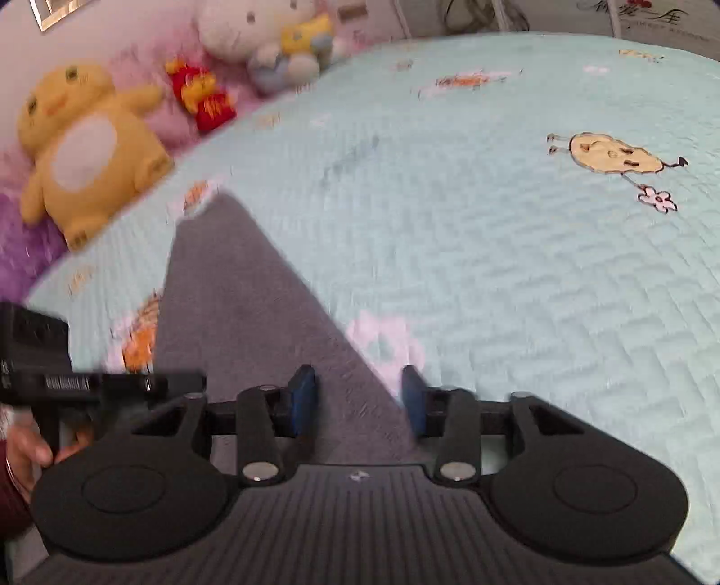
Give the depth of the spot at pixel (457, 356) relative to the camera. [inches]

About 7.0 inches.

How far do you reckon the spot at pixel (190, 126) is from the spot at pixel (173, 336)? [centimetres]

About 109.1 centimetres.

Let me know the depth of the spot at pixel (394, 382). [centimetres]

About 17.2 centimetres.

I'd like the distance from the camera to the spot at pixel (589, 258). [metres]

About 0.197 metres.

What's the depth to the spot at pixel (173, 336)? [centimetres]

About 23.4 centimetres.

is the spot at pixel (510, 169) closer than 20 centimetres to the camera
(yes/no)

No.

